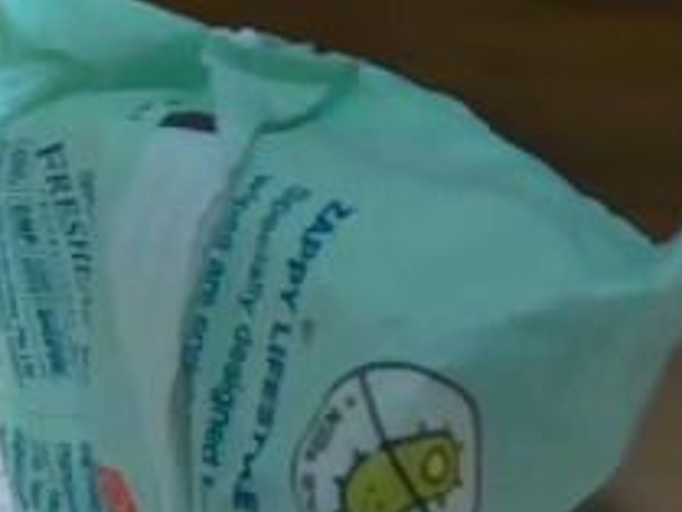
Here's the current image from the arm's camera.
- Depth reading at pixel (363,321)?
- 7.2 centimeters
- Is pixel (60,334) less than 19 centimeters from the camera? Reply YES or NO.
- YES
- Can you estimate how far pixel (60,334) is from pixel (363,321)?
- 3.3 centimeters
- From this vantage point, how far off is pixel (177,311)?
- 7.9 centimeters
